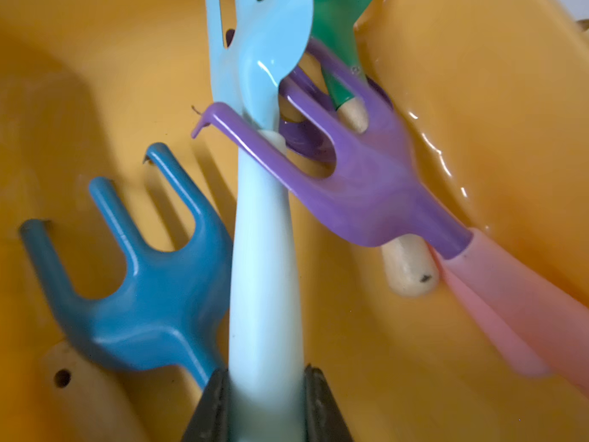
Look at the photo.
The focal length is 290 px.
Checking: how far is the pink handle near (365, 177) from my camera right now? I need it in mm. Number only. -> 109
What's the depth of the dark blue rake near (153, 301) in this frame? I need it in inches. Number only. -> 4.2
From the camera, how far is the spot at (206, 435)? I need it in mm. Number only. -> 64
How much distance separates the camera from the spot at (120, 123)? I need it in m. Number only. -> 0.150
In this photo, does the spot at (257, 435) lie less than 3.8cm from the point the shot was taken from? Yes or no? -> No.
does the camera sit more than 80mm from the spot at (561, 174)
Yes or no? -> Yes.
